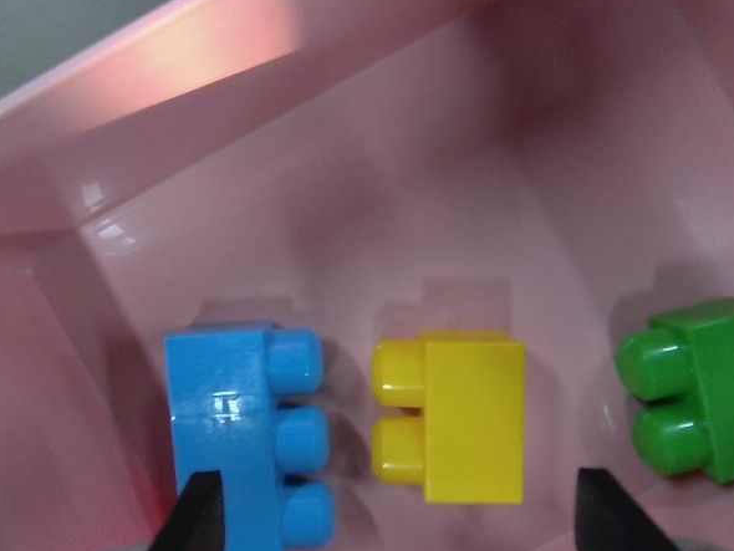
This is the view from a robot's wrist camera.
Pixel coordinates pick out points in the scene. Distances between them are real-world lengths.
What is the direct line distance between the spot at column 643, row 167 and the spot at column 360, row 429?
Around 6.6 in.
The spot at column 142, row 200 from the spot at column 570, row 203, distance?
Roughly 7.3 in.
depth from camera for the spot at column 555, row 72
Estimated at 9.8 in.
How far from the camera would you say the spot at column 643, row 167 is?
Estimated at 9.9 in.
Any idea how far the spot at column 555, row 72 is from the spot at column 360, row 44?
Close to 3.5 in.
